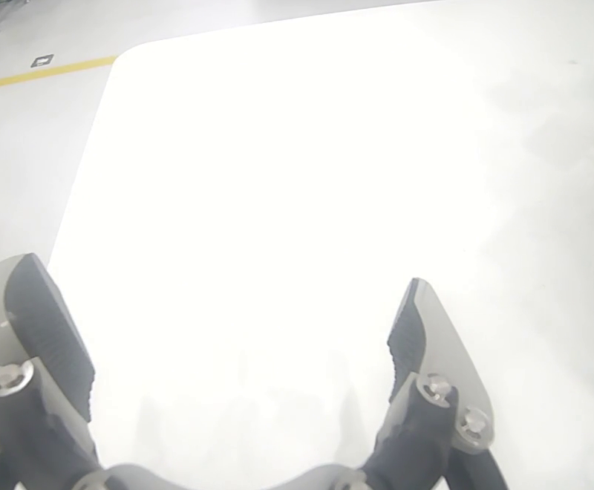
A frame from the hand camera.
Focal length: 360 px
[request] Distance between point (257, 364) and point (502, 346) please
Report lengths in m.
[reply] 0.144
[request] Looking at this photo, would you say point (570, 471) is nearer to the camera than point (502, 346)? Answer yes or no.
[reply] Yes.
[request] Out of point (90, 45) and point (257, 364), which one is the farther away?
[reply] point (90, 45)
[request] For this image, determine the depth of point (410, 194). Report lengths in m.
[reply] 0.296
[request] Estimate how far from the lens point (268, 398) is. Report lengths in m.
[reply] 0.199
